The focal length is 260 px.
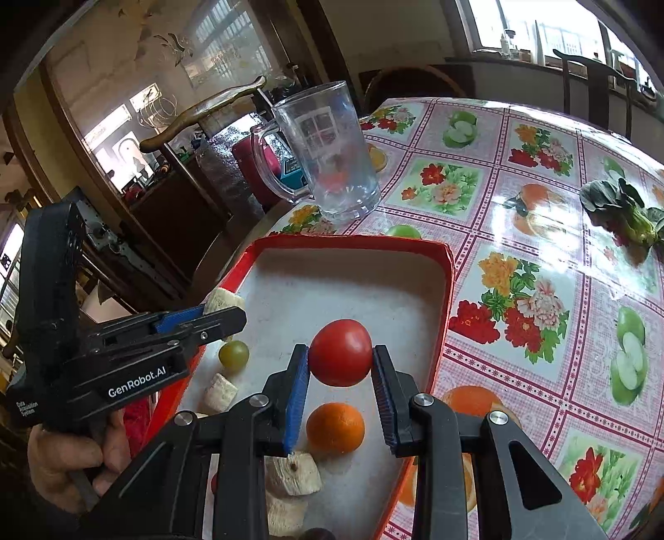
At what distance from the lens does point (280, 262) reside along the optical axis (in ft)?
0.876

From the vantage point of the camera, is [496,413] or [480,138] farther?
[480,138]

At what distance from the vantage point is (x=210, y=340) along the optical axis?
0.485 feet

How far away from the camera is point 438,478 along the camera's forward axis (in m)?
0.046

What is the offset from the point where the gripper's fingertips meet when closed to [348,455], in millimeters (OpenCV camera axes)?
(5, 72, 10)

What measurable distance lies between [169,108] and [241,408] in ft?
15.159

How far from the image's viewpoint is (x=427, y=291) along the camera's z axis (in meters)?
0.193

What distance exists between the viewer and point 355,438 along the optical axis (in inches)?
5.01

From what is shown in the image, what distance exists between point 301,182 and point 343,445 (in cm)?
34.7

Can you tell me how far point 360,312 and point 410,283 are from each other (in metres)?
0.048

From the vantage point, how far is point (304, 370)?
0.344ft

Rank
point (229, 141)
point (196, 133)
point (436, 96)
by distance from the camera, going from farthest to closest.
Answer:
point (436, 96), point (196, 133), point (229, 141)

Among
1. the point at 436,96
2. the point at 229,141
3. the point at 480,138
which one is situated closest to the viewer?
the point at 480,138

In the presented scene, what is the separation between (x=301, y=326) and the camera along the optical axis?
214mm

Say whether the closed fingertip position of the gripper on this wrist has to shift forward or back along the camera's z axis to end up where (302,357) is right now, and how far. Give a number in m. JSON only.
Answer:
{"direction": "back", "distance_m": 0.020}

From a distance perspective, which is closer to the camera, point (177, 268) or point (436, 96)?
point (177, 268)

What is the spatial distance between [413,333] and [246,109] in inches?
32.96

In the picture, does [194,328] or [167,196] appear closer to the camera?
[194,328]

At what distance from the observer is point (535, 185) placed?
21.5 cm

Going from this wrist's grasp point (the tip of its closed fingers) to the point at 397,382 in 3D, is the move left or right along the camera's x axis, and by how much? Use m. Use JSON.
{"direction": "right", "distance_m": 0.021}

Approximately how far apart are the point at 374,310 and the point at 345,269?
0.052m

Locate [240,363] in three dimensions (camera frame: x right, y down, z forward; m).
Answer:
(-0.083, 0.065, 0.198)

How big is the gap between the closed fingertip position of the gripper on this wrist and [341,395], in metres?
0.055

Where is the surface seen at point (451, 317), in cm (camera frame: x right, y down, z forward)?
(8.4, 2.4, 17.8)

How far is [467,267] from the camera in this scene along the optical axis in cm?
19.9

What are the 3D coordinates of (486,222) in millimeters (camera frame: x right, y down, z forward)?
(148, -64, 220)

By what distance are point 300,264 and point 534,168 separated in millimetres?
310
